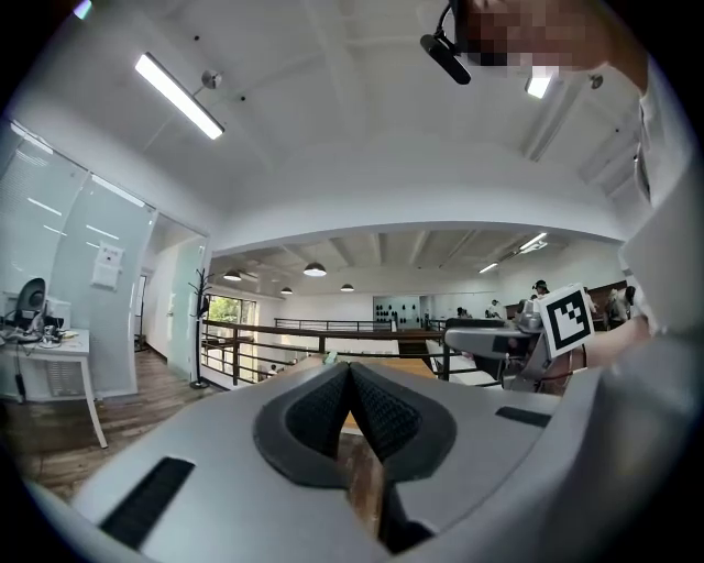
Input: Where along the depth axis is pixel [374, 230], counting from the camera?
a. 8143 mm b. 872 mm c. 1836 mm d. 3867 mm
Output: c. 1836 mm
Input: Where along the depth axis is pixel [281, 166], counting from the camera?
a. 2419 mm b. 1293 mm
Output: a. 2419 mm
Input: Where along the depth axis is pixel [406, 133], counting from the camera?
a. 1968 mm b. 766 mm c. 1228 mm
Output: a. 1968 mm
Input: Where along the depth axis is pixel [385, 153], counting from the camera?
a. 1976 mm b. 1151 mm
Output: a. 1976 mm
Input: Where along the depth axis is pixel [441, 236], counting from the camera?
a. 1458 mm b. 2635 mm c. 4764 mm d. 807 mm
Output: c. 4764 mm
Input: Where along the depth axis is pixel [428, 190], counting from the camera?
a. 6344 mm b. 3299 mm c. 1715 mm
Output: c. 1715 mm
